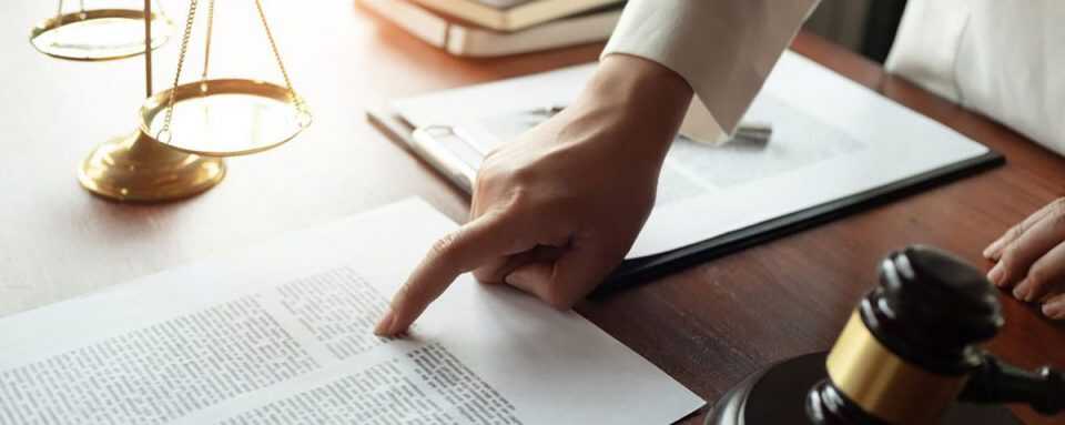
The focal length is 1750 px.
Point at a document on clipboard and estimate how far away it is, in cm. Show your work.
Location: (718, 180)
Edges: (372, 122), (1002, 162)
Span in the image = √((1002 − 372)² + (162 − 122)²) = 631 px
Physical span ≈ 33.0 cm
Distance = focal length × physical span / span in the image = 1750 × 33.0 / 631 = 91.5 cm
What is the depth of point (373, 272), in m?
0.783
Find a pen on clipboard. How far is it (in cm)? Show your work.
Location: (740, 132)
Edges: (534, 110), (771, 132)
Span in the image = √((771 − 534)² + (132 − 110)²) = 238 px
Physical span ≈ 12.7 cm
Distance = focal length × physical span / span in the image = 1750 × 12.7 / 238 = 93.4 cm
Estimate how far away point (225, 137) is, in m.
0.765
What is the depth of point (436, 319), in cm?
75.7
